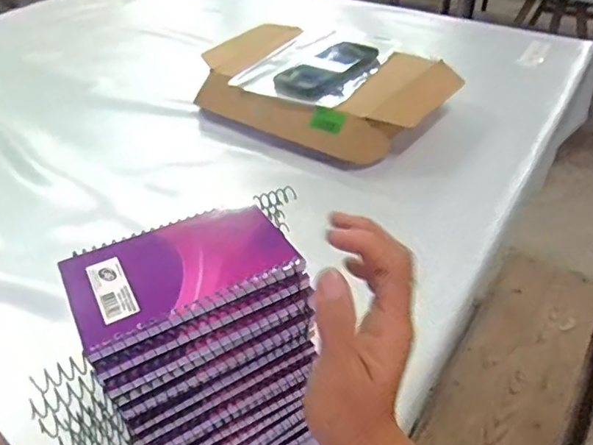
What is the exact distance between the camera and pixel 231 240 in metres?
0.328

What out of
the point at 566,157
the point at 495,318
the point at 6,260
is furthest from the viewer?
the point at 566,157

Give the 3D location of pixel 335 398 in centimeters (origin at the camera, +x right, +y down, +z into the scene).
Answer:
(2.0, 8.9, 26.6)

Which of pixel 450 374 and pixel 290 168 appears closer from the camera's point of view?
pixel 290 168

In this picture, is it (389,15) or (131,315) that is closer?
(131,315)

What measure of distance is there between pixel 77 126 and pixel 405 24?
27.41 inches

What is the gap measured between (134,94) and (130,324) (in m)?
0.709

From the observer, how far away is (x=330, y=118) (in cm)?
69.0

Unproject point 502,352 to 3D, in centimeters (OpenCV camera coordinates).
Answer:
(47.1, 29.8, 120.0)

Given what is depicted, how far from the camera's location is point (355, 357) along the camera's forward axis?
0.874ft

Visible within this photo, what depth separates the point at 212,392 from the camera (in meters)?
0.327

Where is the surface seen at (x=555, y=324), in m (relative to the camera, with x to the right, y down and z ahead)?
(0.618, 0.244, 1.254)

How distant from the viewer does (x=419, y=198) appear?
707 millimetres

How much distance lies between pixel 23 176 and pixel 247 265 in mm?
538

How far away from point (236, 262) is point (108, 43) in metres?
0.908

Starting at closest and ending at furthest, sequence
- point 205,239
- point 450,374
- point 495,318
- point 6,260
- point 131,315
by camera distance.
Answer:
point 131,315
point 205,239
point 6,260
point 450,374
point 495,318

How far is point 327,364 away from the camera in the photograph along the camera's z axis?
0.264 m

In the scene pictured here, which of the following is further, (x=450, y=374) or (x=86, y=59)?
(x=450, y=374)

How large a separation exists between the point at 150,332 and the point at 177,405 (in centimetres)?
6.6

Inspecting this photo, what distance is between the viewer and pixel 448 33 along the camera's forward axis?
107.2 centimetres

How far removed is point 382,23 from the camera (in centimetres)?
114.1

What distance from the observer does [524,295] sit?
4.321ft

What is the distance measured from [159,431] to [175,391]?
3.3 cm
